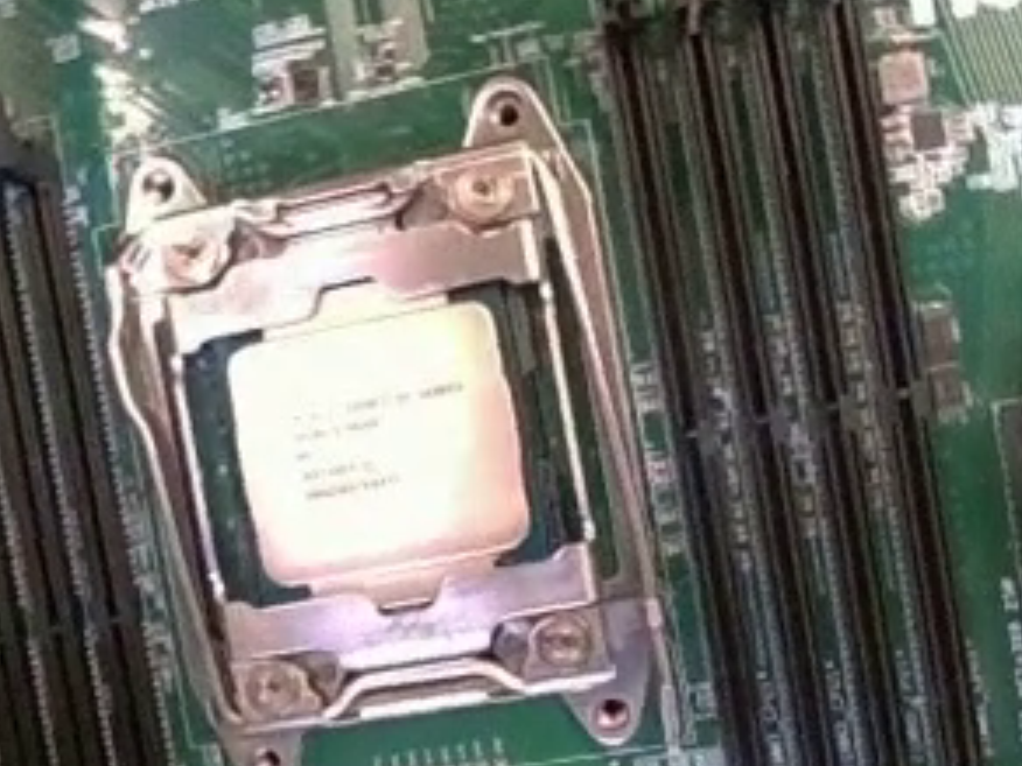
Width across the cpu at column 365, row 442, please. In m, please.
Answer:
about 0.042 meters
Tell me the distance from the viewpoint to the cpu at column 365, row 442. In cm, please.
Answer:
about 21.1 centimeters
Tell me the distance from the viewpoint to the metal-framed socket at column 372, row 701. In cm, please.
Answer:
about 21.6 centimeters
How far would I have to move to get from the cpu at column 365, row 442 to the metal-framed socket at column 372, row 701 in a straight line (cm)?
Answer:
about 4.0 centimeters
